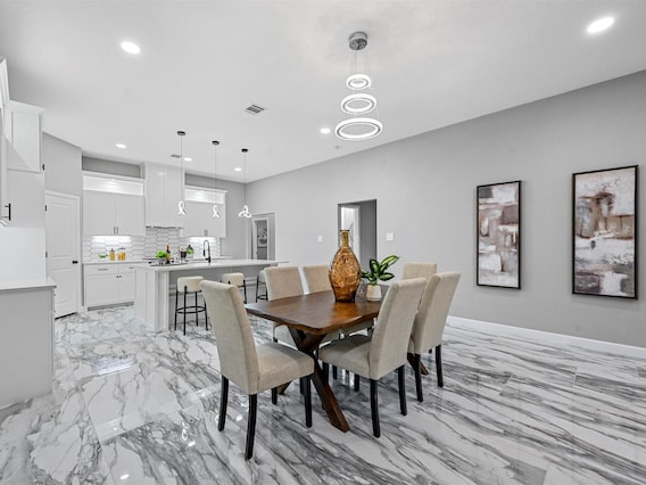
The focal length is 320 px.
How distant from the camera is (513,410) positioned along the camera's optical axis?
2372 millimetres

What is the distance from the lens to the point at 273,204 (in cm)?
771

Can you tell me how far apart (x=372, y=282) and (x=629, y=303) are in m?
2.84

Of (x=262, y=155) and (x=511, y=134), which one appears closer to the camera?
(x=511, y=134)

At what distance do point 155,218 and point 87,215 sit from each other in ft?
3.96

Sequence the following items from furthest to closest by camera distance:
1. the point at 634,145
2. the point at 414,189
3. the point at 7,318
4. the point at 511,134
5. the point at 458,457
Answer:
the point at 414,189
the point at 511,134
the point at 634,145
the point at 7,318
the point at 458,457

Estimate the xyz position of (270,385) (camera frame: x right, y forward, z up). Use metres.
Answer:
(-0.31, 1.85, -0.84)

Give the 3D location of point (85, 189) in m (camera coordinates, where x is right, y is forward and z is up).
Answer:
(-4.62, 5.94, 1.03)

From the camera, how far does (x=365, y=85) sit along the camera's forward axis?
242cm

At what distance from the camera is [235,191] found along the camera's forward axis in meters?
8.37

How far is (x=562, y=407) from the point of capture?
244 cm

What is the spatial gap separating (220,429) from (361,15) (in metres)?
3.04

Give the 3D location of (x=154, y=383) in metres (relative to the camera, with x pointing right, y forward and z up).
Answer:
(-1.45, 2.65, -1.21)

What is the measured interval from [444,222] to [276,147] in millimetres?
3026

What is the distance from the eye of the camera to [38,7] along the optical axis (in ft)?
7.07

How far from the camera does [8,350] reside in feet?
7.39

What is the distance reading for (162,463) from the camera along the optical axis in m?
1.69

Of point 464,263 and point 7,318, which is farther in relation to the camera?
point 464,263

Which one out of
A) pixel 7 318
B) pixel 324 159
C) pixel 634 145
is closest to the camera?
pixel 7 318

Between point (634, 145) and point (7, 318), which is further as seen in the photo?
point (634, 145)

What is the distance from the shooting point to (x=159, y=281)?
4267 mm

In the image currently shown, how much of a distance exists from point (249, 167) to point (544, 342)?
590cm

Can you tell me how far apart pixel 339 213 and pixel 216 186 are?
11.7ft
